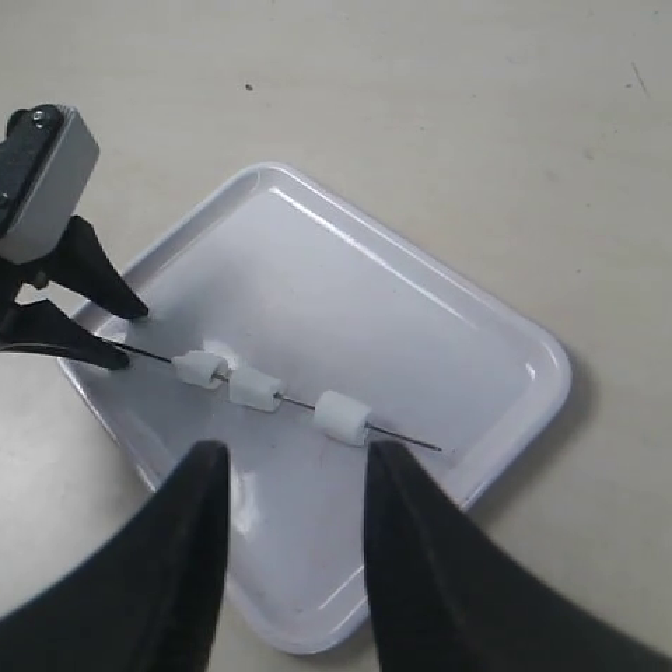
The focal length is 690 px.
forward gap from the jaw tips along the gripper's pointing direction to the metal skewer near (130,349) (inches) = 11.0
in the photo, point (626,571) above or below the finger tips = below
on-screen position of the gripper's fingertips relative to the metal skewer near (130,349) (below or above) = below
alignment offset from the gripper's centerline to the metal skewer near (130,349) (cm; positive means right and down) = [-9.9, 9.6]
